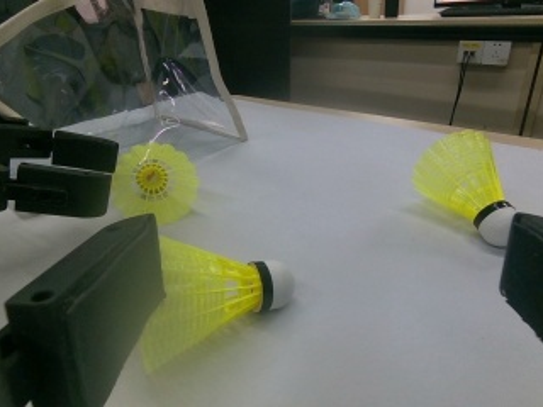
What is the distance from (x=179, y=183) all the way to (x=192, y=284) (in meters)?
0.142

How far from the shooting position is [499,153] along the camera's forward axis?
1.211ft

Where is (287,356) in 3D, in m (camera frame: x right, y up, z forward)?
(0.008, -0.074, 0.175)

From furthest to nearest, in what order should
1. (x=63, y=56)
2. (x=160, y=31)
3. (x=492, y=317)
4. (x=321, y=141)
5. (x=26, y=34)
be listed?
1. (x=321, y=141)
2. (x=160, y=31)
3. (x=63, y=56)
4. (x=26, y=34)
5. (x=492, y=317)

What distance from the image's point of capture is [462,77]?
1330mm

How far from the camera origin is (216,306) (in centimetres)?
17.7

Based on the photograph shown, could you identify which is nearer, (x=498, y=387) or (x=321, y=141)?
(x=498, y=387)

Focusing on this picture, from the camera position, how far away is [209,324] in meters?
0.175

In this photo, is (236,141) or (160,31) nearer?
(160,31)

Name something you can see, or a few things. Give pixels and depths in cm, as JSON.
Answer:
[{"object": "bag", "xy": [109, 68], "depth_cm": 37.0}, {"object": "shuttlecock", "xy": [155, 180], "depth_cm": 29.2}]

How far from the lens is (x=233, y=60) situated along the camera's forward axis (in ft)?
4.096

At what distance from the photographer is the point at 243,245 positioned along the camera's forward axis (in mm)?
262

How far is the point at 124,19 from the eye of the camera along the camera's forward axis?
35.5cm

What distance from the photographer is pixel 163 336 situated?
0.164m

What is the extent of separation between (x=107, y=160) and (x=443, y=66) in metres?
1.430

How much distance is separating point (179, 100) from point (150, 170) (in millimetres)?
181

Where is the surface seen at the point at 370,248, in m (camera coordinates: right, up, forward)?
(0.067, -0.030, 0.244)

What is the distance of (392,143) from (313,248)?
0.743 ft
